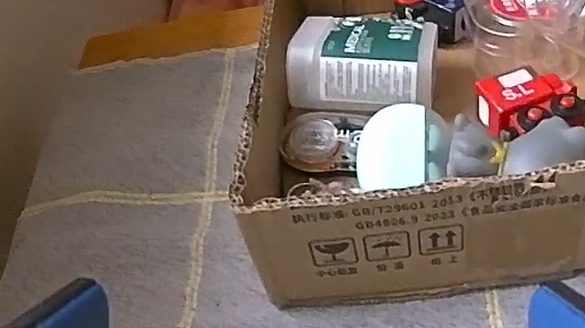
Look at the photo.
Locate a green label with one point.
(361, 60)
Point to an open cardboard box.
(502, 234)
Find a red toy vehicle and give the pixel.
(523, 100)
